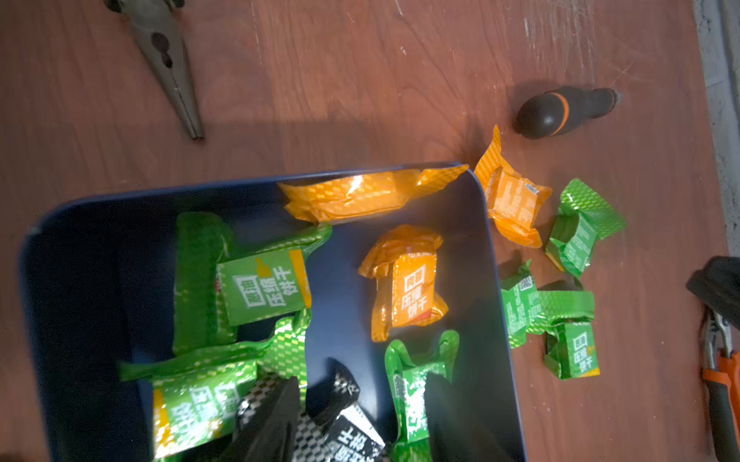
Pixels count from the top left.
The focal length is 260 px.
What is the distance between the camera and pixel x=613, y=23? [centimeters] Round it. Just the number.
30

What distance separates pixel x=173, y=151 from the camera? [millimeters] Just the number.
142

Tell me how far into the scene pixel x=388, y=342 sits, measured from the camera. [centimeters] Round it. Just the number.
18

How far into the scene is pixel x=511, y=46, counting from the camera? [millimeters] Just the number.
240

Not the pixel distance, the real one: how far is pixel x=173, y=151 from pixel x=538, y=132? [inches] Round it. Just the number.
11

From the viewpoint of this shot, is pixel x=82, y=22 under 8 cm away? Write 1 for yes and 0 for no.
0

